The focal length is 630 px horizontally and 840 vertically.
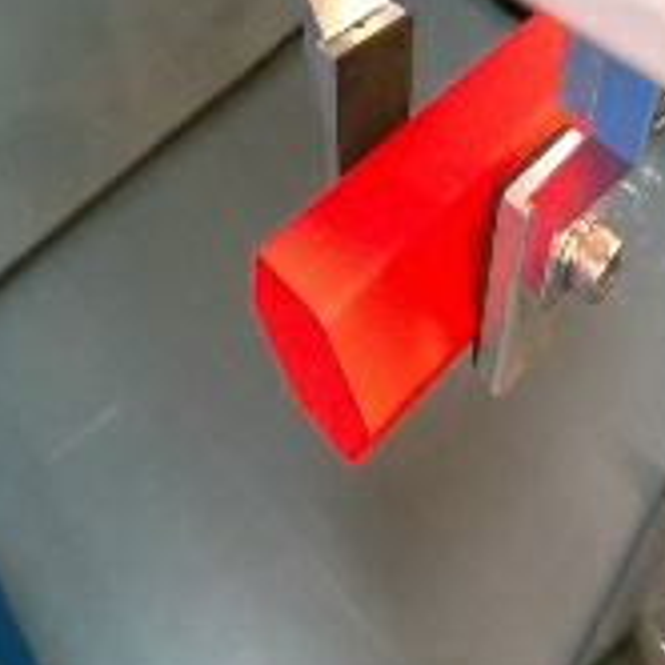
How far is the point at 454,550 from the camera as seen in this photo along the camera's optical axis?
0.226 metres

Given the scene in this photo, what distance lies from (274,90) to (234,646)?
0.699 ft

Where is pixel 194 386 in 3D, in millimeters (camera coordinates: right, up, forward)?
(-55, -17, 260)

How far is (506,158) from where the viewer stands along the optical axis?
13.7cm

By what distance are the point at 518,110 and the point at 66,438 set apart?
0.637 feet

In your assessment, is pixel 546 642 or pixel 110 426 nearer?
pixel 546 642

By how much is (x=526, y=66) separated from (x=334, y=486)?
135 millimetres

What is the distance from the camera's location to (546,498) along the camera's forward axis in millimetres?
233

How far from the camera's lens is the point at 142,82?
11.98 inches

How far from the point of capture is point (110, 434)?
0.826 feet

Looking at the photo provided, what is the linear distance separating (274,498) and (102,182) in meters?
0.140

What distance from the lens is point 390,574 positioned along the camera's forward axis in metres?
0.222

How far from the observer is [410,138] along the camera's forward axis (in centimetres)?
14.3

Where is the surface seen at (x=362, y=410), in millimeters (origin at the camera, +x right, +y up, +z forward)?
(6, -12, 127)

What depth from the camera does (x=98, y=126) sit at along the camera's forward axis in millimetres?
295

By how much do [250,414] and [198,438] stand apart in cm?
2.1

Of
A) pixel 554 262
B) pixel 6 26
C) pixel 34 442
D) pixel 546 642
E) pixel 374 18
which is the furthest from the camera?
pixel 6 26

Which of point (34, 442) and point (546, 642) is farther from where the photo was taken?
point (34, 442)

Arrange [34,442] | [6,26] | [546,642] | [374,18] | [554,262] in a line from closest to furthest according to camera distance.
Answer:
[554,262] < [374,18] < [546,642] < [34,442] < [6,26]

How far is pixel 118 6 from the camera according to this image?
0.977 feet

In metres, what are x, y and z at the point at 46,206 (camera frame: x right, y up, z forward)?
(-0.122, 0.040, 0.285)

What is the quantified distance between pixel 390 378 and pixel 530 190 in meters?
0.039

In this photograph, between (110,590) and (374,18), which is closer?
(374,18)
